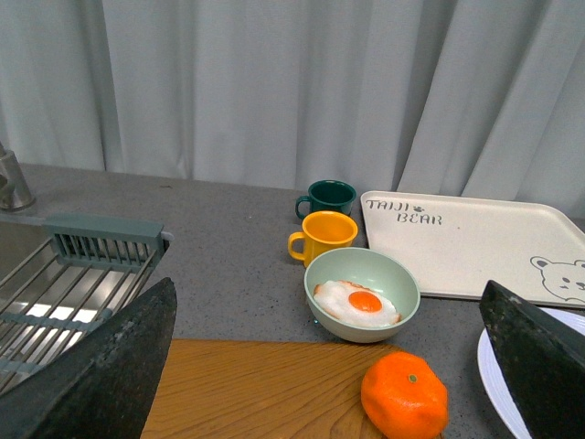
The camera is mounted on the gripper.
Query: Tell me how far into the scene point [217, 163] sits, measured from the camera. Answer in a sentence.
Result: The estimated depth of point [217, 163] from the camera is 71.3 centimeters.
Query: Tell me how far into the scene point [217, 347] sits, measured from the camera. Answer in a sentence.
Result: The estimated depth of point [217, 347] from the camera is 39.0 centimeters.
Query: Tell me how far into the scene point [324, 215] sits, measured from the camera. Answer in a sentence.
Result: The estimated depth of point [324, 215] from the camera is 52.5 centimeters.
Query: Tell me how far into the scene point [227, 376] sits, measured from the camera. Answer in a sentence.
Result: The estimated depth of point [227, 376] from the camera is 36.3 centimeters.
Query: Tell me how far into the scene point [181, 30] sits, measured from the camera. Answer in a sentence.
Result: The estimated depth of point [181, 30] from the camera is 59.4 centimeters.
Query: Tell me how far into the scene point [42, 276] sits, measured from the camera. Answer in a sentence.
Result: The estimated depth of point [42, 276] from the camera is 58.2 centimeters.
